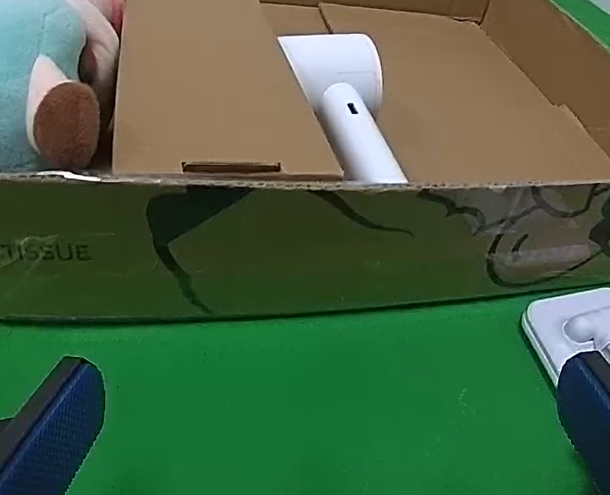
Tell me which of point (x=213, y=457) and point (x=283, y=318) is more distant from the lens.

Point (x=283, y=318).

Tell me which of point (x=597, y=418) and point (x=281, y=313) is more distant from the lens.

Point (x=281, y=313).

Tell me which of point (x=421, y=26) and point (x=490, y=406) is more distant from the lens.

Point (x=421, y=26).

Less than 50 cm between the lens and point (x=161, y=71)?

Yes.

